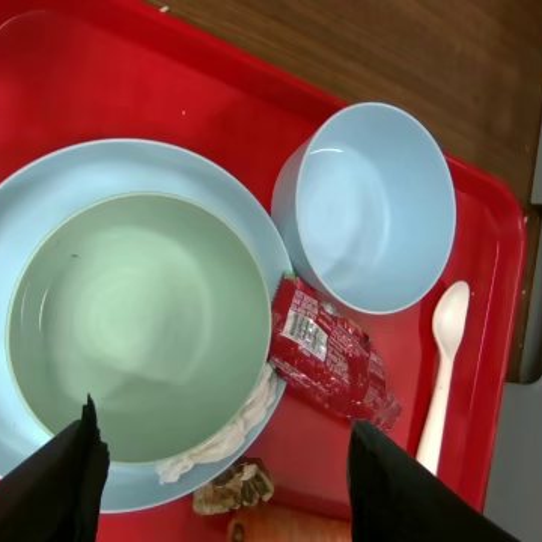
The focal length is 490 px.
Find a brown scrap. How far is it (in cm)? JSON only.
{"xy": [234, 485], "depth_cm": 27.0}
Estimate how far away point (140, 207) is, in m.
0.236
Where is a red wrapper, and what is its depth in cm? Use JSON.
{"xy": [331, 362], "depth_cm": 28.2}
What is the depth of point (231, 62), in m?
0.275
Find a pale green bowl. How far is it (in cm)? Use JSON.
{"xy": [143, 322], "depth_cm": 26.3}
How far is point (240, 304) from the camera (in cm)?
26.1
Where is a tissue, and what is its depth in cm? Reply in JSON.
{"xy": [226, 438], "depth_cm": 25.3}
